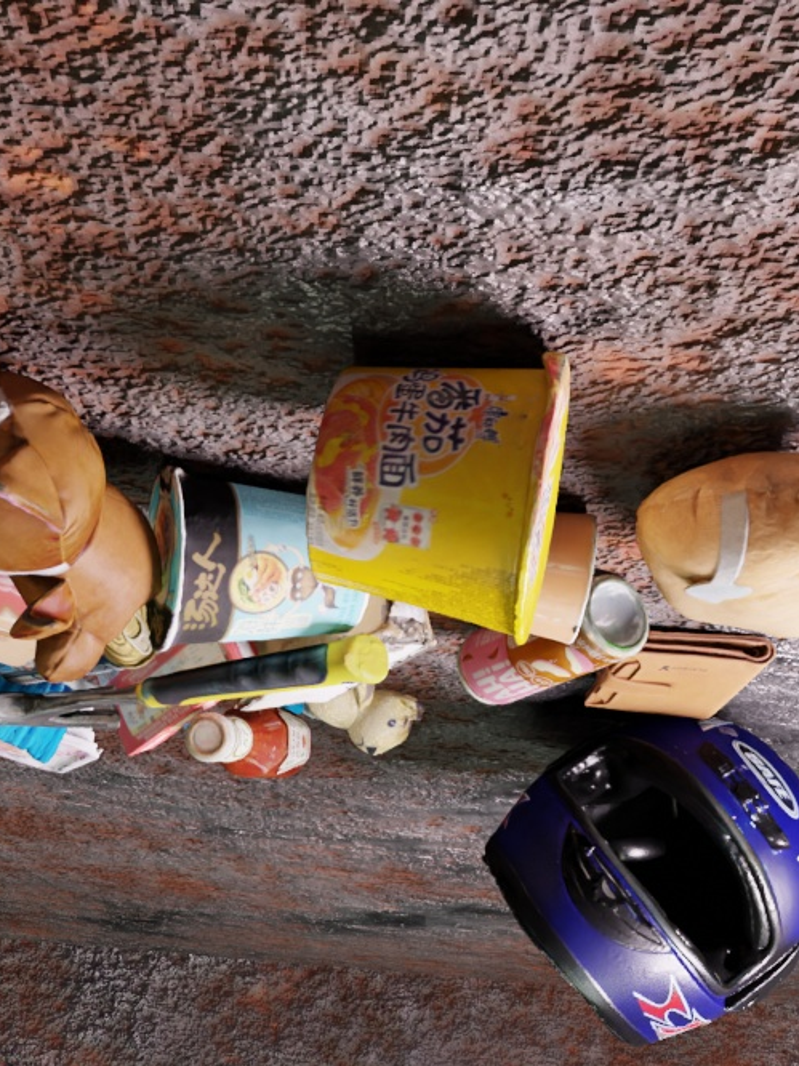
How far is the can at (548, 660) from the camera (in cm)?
100.4
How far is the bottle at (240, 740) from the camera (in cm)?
111.2
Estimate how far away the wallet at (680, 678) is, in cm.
108.9
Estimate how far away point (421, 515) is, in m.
0.668
